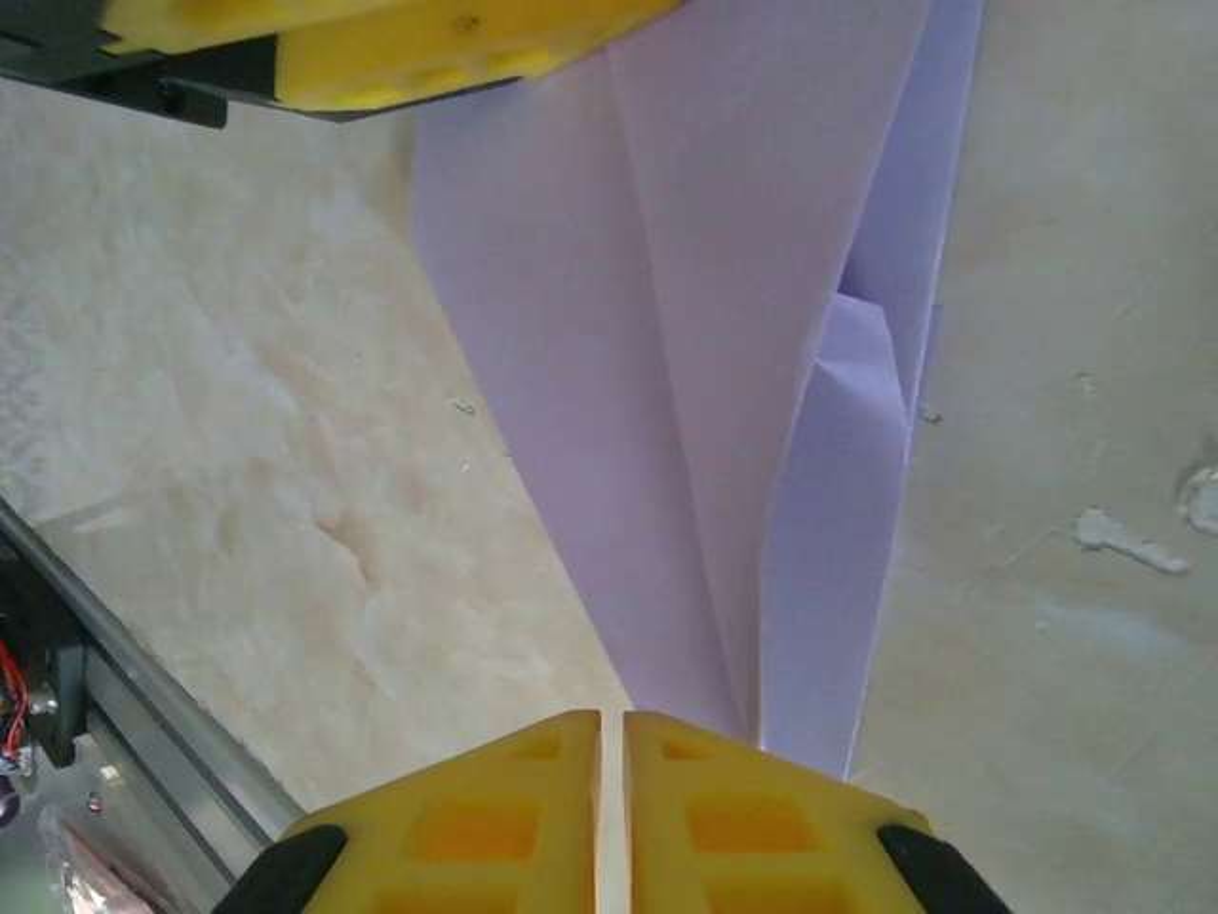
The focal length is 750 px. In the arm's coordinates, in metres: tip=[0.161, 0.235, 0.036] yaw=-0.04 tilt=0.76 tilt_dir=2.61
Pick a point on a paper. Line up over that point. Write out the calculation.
Paper: at (636, 219)
Going straight down, the gripper lands at: (724, 682)
Gap right in the picture ≈ -0.016 m
Gap up in the picture ≈ 0.069 m
Picture right, in the arm's axes = (cos(yaw), sin(yaw)) = (cos(-0.04), sin(-0.04)) = (0.999, -0.040)
Picture up, in the arm's axes = (-sin(yaw), cos(yaw)) = (0.040, 0.999)
Move = gap right × picture right + gap up × picture up = -0.016 × (0.999, -0.040) + 0.069 × (0.040, 0.999) = (-0.013, 0.070) m
Goal = tip + move = (0.161, 0.235) + (-0.013, 0.070) = (0.148, 0.305) m
Distance to move = √((-0.013)² + 0.070²) = 0.071 m
Lined up already (within 0.02 m)? 0.071 ≥ 0.02, so no
